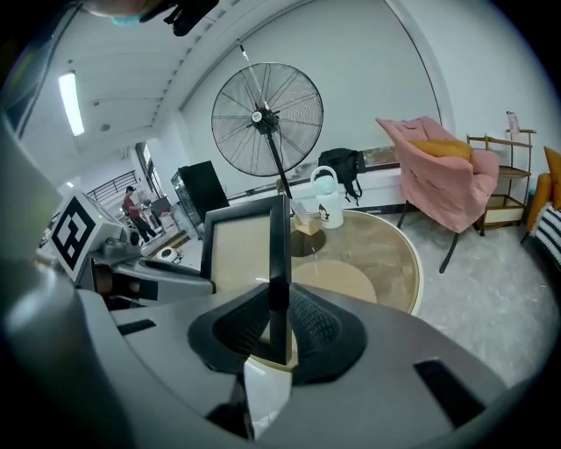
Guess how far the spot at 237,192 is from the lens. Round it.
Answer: approximately 7 ft
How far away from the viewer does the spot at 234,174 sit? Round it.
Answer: approximately 7 ft
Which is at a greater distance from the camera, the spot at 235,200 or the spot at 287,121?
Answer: the spot at 235,200
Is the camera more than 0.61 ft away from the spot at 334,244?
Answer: yes
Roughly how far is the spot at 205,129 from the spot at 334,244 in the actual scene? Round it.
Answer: approximately 8 ft
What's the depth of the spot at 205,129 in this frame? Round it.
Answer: approximately 6 ft
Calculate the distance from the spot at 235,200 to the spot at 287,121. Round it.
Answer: approximately 6 ft
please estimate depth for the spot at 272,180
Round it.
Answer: approximately 6 ft
